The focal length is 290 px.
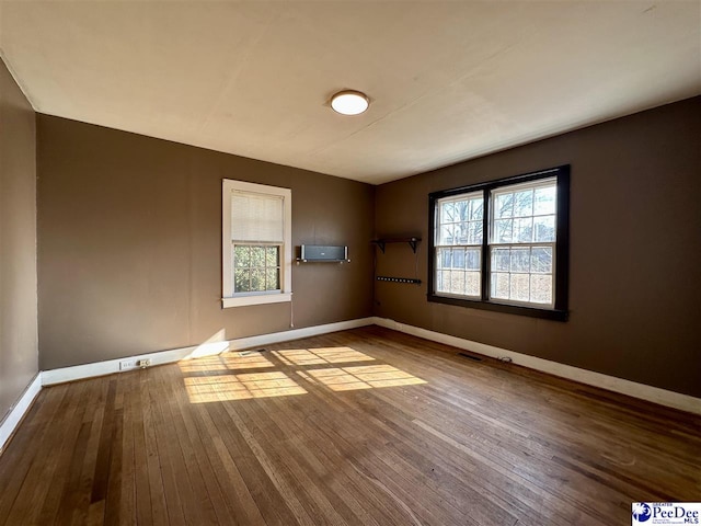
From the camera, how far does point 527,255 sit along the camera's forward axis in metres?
3.52

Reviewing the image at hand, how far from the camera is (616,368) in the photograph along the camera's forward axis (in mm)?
2842

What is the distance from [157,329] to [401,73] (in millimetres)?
3694

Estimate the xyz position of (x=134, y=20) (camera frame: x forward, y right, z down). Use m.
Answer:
(1.69, -1.26, -1.41)

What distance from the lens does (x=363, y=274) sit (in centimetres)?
548

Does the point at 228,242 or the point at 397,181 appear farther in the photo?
the point at 397,181

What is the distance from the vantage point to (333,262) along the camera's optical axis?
5070 mm

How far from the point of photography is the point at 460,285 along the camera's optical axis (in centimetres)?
426

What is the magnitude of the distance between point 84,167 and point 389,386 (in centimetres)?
390

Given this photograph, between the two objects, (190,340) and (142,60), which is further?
(190,340)

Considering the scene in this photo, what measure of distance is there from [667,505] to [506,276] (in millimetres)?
2477

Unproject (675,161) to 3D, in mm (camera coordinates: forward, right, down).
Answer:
(2537, 2837, -885)

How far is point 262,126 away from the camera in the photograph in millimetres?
3092

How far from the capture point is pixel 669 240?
2.56 m

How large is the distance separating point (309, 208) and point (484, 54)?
10.7ft

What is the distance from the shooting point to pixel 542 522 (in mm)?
1439

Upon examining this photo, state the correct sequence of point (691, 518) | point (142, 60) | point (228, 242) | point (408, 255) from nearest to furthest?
point (691, 518)
point (142, 60)
point (228, 242)
point (408, 255)

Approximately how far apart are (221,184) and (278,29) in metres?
2.52

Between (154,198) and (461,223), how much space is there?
159 inches

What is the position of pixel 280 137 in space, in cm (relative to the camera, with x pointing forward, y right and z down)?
(338, -81, -146)

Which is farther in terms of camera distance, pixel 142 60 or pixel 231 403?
pixel 231 403

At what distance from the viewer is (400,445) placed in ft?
6.65

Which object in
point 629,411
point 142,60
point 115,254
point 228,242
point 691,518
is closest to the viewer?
point 691,518
